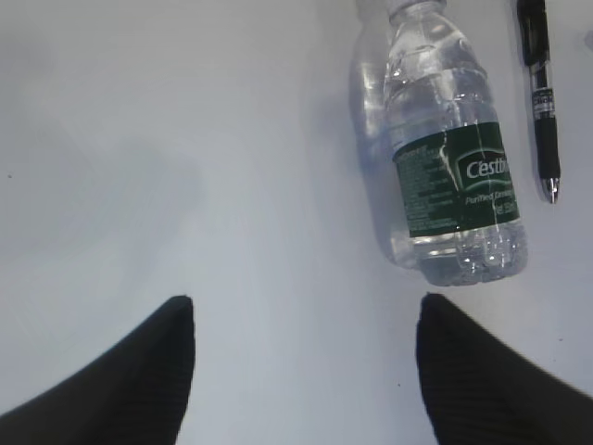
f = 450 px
1. The pen at 544,113 vs the bottle at 461,209, closer to tool tip?
Looking at the pen at 544,113 and the bottle at 461,209, the one closer to the robot's fingers is the bottle.
